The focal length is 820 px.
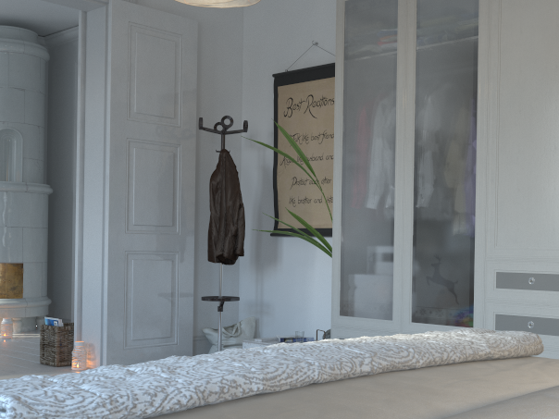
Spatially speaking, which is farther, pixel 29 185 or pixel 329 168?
pixel 29 185

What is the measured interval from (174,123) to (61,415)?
4.54 metres

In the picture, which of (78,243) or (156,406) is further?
(78,243)

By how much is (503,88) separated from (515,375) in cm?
224

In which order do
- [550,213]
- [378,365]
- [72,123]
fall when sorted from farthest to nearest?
[72,123] > [550,213] > [378,365]

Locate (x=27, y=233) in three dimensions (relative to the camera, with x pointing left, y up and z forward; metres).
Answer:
(2.23, -0.22, 7.52)

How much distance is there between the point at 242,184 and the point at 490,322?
2.82m

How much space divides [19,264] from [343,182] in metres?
2.96

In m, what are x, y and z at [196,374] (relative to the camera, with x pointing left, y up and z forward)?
(0.14, -0.27, 1.37)

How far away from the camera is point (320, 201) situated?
5.44 metres

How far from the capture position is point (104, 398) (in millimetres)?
1213

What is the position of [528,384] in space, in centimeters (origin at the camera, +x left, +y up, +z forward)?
(-49, -34, 156)

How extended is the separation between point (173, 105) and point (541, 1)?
2763 mm

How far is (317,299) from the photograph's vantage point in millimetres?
5457

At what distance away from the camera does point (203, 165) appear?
5.85 meters

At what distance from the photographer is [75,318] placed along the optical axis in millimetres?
5468

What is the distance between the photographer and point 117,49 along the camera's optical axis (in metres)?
5.30

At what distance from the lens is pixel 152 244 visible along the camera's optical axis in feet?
17.9

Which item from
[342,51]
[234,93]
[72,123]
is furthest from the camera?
[72,123]

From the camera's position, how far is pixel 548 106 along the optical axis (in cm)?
348

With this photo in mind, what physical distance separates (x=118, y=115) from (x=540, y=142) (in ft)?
9.21

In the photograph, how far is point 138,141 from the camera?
539 centimetres

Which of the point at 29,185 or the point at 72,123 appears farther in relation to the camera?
the point at 72,123
